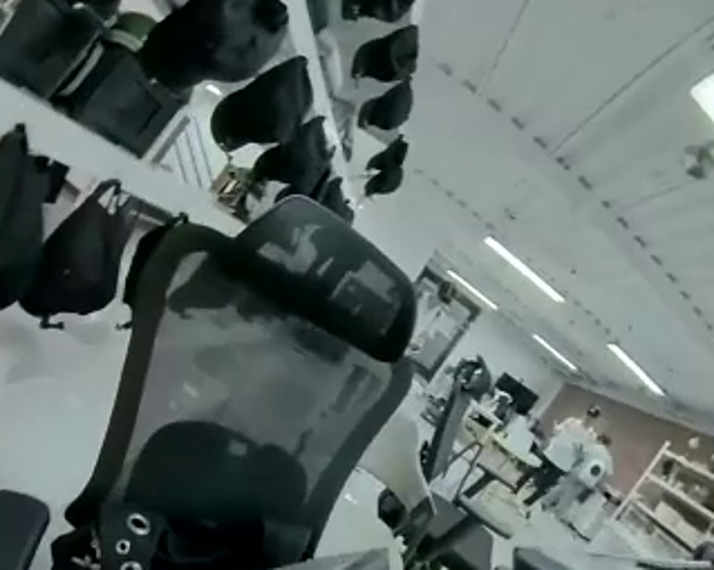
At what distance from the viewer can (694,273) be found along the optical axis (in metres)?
2.02

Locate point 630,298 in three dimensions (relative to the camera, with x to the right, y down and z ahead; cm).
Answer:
(304.0, -2.6, 309.7)

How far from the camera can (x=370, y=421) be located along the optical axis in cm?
67.3

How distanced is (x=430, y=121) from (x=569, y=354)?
386.6cm

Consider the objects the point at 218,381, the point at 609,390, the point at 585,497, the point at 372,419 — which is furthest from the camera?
the point at 609,390

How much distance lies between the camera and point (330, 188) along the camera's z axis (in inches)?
56.60

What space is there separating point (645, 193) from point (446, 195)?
3015 millimetres

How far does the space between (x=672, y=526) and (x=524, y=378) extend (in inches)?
129.69

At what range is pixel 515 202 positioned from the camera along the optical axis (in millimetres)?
3573

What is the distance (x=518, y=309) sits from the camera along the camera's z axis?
5050 mm

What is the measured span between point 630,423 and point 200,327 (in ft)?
19.62

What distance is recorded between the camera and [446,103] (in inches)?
120.16

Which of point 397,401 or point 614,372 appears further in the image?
point 614,372

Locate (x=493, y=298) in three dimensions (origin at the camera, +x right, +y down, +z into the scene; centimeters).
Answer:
(219.4, 15.1, 527.7)

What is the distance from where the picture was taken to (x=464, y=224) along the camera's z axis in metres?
4.76

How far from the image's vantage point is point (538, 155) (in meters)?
2.59

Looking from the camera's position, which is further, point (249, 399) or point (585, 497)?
point (585, 497)

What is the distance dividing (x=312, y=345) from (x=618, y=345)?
15.794 feet

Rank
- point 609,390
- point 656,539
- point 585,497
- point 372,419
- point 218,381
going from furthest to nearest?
1. point 609,390
2. point 585,497
3. point 656,539
4. point 372,419
5. point 218,381

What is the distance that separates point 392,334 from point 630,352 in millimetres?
4898

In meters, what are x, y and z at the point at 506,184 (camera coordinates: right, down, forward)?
(1.521, -1.141, 3.453)

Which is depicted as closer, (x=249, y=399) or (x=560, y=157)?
(x=249, y=399)

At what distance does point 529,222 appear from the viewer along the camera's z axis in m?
3.70
